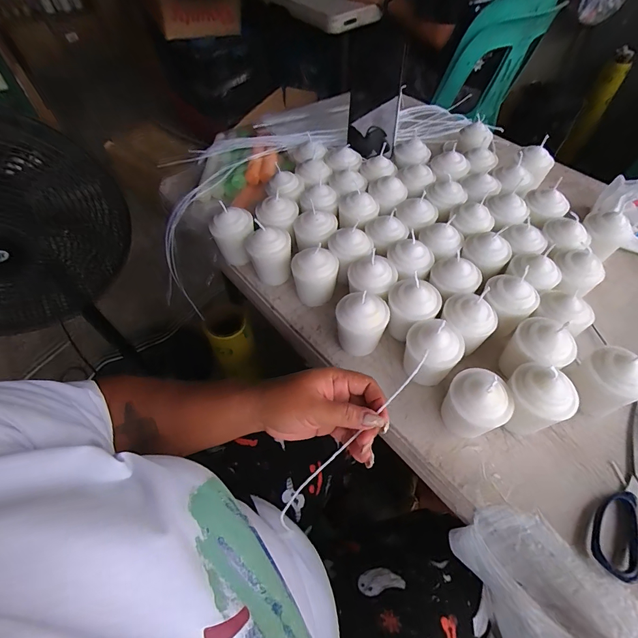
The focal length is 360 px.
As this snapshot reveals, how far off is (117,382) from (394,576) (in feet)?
1.26

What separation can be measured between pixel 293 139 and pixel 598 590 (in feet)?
2.20

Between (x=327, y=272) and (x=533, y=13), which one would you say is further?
(x=533, y=13)

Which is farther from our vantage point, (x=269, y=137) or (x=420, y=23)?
(x=420, y=23)

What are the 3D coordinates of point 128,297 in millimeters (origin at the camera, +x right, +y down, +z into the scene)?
(-673, -77, 1286)

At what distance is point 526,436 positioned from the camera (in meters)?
0.37

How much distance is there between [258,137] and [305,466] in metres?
0.54

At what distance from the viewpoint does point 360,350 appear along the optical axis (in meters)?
0.42

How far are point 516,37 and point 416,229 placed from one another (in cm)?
108.4

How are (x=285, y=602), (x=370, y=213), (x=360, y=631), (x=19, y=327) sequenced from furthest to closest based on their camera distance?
(x=19, y=327), (x=370, y=213), (x=360, y=631), (x=285, y=602)

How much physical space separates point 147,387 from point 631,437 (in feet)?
1.62

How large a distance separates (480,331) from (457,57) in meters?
1.16

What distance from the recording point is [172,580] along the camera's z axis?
20.4 centimetres

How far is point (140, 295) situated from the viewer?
1301 millimetres

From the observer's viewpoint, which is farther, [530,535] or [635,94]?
[635,94]

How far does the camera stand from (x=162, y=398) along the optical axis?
13.88 inches

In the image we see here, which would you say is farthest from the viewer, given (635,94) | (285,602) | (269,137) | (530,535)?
(635,94)

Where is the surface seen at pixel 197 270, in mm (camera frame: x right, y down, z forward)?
(-229, -92, 687)

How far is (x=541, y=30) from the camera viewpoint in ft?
3.76

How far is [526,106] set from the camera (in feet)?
5.11

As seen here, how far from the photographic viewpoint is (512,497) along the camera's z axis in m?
0.34

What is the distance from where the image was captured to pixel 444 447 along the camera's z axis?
1.213 feet

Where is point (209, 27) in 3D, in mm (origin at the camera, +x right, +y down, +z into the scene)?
(-419, -1117, 1394)
